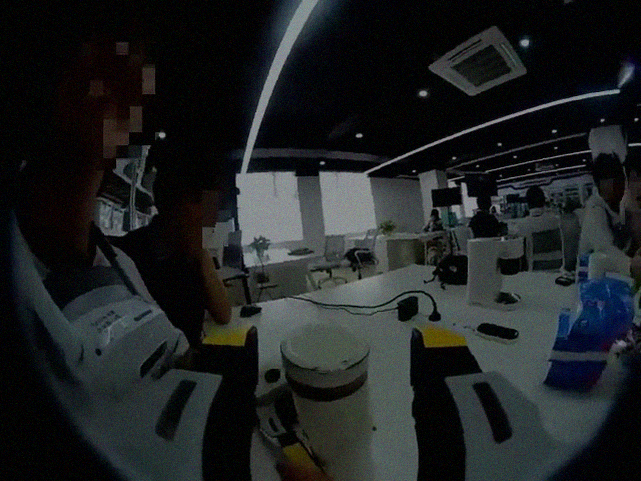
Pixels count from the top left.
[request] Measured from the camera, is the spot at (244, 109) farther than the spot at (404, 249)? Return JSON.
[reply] {"answer": false}
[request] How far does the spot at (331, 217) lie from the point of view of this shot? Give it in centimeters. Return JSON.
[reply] {"answer_cm": 552}
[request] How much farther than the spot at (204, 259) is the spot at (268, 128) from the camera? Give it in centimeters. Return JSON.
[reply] {"answer_cm": 281}
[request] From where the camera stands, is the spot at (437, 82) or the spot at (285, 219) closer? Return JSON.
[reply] {"answer": "spot at (437, 82)"}
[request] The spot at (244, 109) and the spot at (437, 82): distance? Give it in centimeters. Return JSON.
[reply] {"answer_cm": 291}
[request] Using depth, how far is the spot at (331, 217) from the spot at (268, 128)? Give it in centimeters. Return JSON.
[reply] {"answer_cm": 282}
